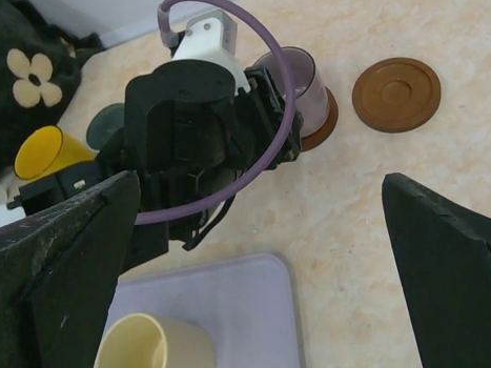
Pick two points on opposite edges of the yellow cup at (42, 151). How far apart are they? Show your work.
True size: about 9.4 cm
Endpoints: (14, 162), (77, 139)
Size in pixels = sqrt((77 - 14)^2 + (162 - 139)^2) = 67 px
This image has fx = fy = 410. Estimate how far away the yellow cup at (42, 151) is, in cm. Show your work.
Distance = focal length * true size / size in pixels = 410 * 9.4 / 67 = 57.5 cm
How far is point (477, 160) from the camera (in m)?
0.45
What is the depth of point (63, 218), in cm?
10.0
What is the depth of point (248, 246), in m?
0.50
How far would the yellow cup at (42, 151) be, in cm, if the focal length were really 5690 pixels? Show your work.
Distance = focal length * true size / size in pixels = 5690 * 9.4 / 67 = 798.3 cm
